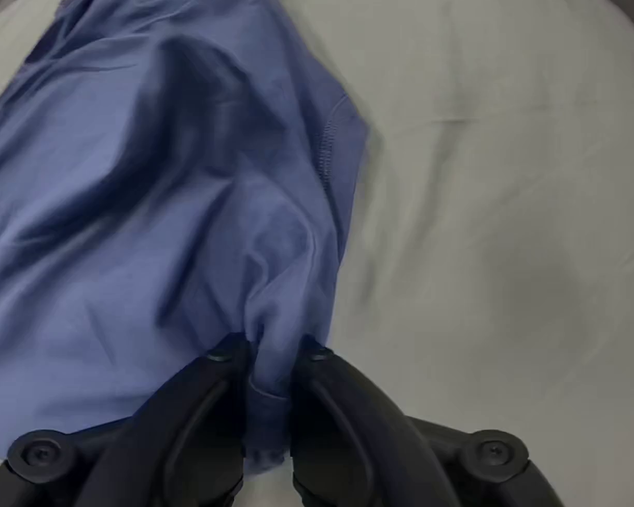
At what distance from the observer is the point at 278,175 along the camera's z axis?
11.4 cm

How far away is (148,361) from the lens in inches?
3.88

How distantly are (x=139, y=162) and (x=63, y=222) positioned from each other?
0.167ft

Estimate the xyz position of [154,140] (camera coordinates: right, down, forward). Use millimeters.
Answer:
(-71, -50, 111)

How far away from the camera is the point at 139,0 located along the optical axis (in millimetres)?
124

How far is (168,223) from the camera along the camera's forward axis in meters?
0.11

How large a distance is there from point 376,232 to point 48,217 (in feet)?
0.50

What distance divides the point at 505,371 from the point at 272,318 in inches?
3.78

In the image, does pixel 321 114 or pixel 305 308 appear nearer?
pixel 305 308

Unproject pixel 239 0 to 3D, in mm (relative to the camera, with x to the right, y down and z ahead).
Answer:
(-38, -144, 122)

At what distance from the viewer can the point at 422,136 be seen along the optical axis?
0.406 ft

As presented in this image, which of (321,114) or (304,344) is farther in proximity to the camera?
(321,114)

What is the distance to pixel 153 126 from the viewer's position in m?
0.11

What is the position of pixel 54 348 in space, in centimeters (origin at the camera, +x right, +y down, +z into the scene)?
(-12.0, 5.1, 9.8)

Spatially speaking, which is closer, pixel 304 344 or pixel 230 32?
pixel 304 344

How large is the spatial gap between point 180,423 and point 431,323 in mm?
90

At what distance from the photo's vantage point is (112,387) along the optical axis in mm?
96

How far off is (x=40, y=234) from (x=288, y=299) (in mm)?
128

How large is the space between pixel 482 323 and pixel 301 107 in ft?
0.39

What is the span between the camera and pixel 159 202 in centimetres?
11.0

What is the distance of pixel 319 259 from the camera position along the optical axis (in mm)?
108
